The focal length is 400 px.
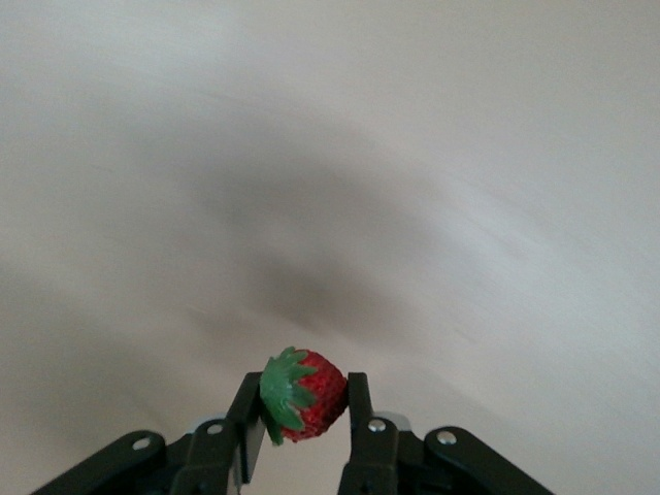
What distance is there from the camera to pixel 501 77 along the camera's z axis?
20.2 cm

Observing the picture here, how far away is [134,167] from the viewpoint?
234mm

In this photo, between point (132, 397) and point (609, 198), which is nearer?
point (609, 198)

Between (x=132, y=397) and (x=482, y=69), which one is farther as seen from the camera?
(x=132, y=397)

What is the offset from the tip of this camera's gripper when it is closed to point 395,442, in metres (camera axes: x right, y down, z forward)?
(0.028, -0.006, -0.054)

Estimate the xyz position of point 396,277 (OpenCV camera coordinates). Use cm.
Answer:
(3.5, 1.6, 22.0)

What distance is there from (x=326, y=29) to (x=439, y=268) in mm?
142

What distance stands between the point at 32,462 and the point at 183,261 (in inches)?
6.84

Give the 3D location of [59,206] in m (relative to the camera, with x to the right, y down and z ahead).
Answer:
(-0.168, -0.026, 0.243)

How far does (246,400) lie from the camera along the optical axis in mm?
137

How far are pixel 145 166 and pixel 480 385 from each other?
8.96 inches

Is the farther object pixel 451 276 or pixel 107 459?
pixel 451 276

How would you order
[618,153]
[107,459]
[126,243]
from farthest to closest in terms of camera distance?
[126,243] → [618,153] → [107,459]

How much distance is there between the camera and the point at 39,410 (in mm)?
257

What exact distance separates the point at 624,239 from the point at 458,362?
0.347 feet

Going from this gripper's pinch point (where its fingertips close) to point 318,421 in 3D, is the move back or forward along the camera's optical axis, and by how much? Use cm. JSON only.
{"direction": "back", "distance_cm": 2.8}

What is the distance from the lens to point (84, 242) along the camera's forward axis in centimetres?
24.3

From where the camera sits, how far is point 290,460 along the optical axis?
0.24 meters

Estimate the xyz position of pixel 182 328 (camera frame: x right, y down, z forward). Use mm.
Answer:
(-91, 48, 240)

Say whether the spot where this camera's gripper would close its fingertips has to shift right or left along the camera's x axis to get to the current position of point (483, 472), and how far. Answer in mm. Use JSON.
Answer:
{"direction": "right", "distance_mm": 47}

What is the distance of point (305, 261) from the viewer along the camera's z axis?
22.6 cm

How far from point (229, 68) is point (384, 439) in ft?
0.66

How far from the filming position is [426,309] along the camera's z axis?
0.22 meters

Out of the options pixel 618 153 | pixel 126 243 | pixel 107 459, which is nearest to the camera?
pixel 107 459

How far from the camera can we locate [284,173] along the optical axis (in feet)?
0.73

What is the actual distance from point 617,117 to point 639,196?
4.1cm

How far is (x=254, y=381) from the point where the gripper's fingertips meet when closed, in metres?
0.03
